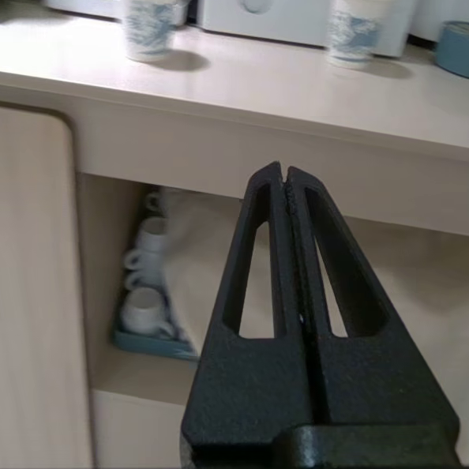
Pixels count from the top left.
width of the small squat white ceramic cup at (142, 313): 8 centimeters
